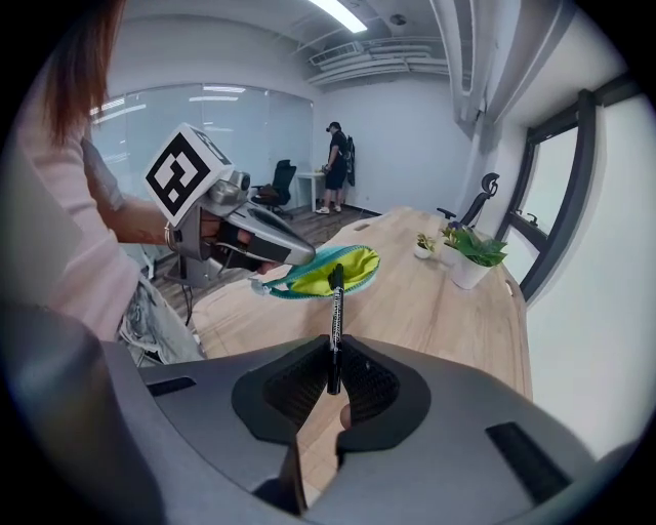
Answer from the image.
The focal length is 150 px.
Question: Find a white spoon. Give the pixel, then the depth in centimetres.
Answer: There isn't a white spoon in this view.

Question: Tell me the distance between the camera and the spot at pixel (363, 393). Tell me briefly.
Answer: 7.2 cm or so.

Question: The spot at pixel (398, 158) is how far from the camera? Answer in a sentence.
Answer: I'd estimate 228.7 cm.

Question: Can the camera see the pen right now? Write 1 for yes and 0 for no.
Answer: 1

